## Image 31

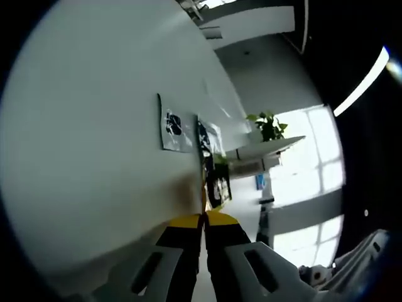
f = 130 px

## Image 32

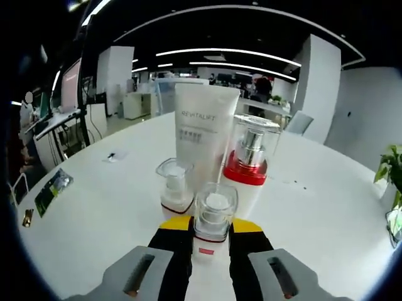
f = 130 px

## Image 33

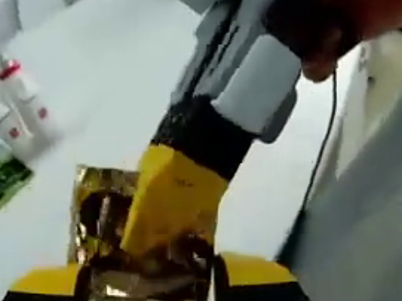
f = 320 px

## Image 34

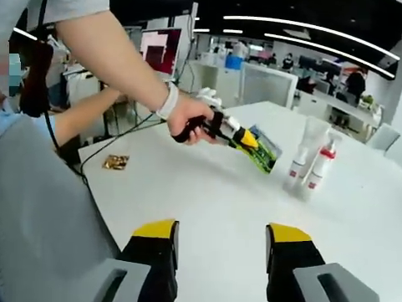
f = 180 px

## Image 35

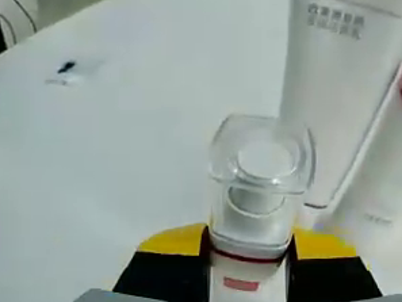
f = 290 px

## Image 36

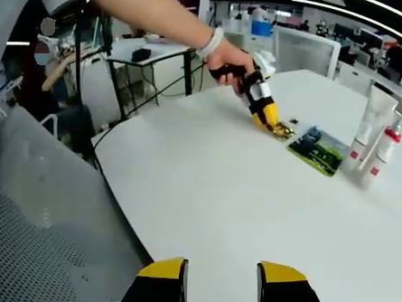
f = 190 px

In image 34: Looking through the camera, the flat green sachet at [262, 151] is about 38.7 centimetres away.
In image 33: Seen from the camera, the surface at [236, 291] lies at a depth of 8.9 centimetres.
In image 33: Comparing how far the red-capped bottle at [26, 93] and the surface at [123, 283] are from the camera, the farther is the red-capped bottle at [26, 93].
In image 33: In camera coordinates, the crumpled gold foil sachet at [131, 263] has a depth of 11.3 centimetres.
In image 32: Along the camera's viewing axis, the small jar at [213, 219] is 8.2 centimetres out.
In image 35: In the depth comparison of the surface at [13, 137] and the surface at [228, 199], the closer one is the surface at [228, 199].
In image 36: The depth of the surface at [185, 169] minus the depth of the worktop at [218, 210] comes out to 6.9 centimetres.
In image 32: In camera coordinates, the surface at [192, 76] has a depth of 482.2 centimetres.
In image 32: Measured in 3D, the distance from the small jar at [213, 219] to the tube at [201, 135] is 6.7 centimetres.
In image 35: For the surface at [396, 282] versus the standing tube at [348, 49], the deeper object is the surface at [396, 282].
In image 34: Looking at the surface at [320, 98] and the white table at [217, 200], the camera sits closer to the white table at [217, 200].
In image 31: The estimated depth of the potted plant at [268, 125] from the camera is 100.9 centimetres.
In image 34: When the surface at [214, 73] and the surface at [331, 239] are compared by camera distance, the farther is the surface at [214, 73].
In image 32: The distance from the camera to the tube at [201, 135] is 11.1 centimetres.
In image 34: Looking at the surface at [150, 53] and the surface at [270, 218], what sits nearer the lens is the surface at [270, 218].
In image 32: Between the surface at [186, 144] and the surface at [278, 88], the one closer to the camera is the surface at [186, 144].
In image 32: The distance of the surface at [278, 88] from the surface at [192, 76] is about 363.9 centimetres.
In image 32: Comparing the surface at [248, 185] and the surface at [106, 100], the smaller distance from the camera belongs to the surface at [248, 185].
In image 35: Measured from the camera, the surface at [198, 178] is 21.9 centimetres away.
